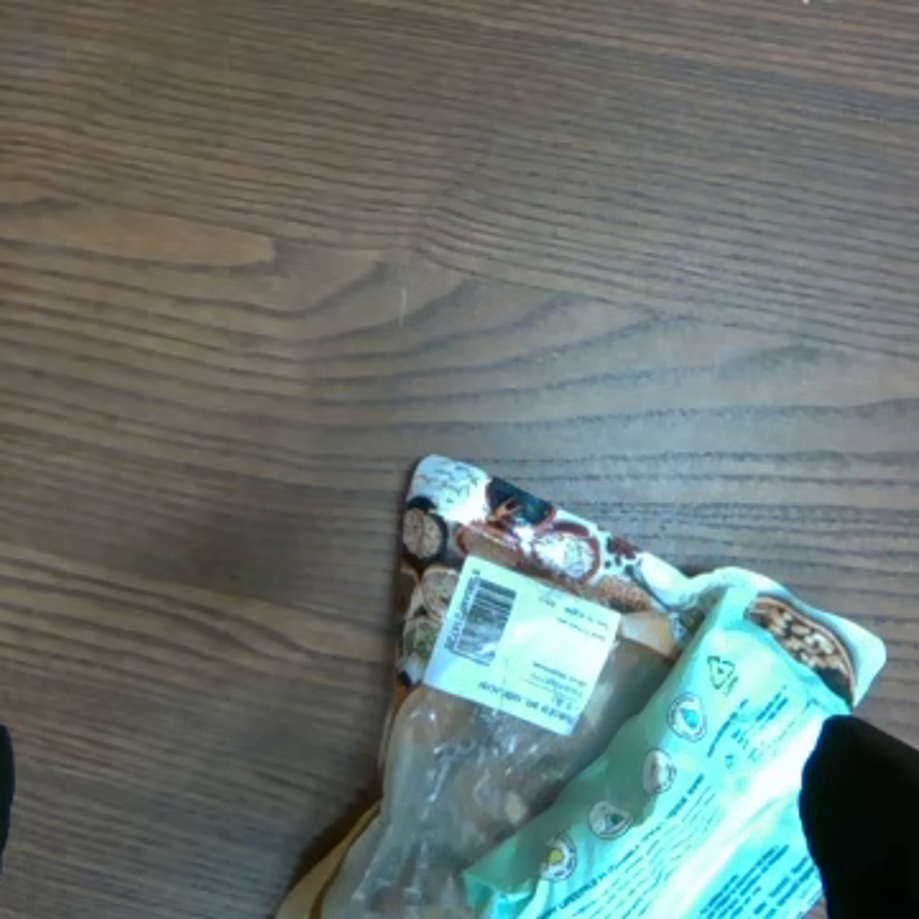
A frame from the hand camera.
fingertips to the teal packet @ (667, 838) under 20 centimetres?

Yes

